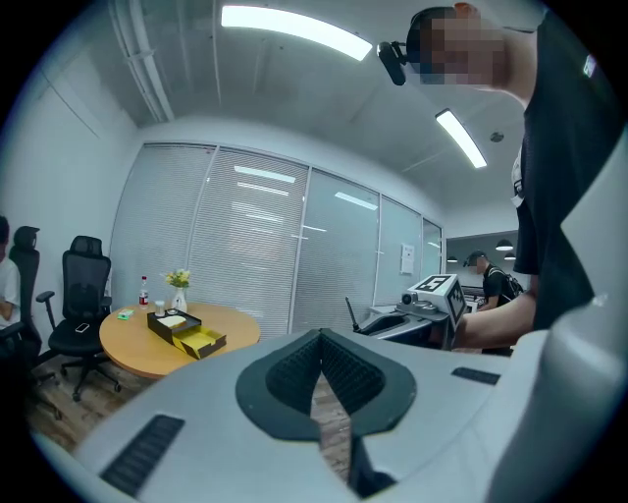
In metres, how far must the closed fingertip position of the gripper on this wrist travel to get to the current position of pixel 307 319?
1.585

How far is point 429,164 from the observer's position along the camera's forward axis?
2228 mm

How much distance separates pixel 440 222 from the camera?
2.631 meters

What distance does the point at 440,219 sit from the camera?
8.670ft

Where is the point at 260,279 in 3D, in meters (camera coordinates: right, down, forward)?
(-0.541, 0.261, 1.402)

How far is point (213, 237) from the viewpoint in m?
1.265

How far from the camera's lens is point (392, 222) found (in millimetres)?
2043

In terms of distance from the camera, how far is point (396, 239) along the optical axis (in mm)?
2064

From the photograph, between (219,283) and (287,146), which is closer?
(219,283)

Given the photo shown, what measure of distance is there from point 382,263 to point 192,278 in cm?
223.2

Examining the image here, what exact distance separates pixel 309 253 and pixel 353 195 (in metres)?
0.986

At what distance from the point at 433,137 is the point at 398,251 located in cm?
206.2

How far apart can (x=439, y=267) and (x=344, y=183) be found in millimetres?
2657

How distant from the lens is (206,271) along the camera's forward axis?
4.030 ft

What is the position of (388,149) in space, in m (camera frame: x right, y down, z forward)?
(1.260, -1.791, 2.107)

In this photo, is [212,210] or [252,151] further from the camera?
[252,151]

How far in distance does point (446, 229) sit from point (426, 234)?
90.8 cm

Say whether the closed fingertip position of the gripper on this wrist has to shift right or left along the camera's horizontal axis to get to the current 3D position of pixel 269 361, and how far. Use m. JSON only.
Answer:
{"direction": "left", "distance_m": 0.031}

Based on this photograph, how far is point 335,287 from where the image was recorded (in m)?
1.670

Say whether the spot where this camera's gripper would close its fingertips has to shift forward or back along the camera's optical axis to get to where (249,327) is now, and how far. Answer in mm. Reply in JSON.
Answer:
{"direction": "forward", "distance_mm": 792}

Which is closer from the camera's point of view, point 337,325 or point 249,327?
point 249,327

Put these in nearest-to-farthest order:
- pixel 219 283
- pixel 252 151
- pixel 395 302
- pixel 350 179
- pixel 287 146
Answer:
pixel 219 283 < pixel 252 151 < pixel 287 146 < pixel 350 179 < pixel 395 302

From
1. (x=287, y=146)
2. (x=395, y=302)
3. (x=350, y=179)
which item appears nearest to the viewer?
(x=287, y=146)

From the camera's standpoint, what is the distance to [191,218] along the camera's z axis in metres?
1.188

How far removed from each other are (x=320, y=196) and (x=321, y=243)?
54.6 cm

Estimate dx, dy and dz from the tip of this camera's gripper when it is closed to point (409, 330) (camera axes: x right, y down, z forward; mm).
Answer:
(118, 50, 55)

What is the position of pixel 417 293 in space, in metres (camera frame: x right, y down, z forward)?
(0.181, 0.071, 0.227)
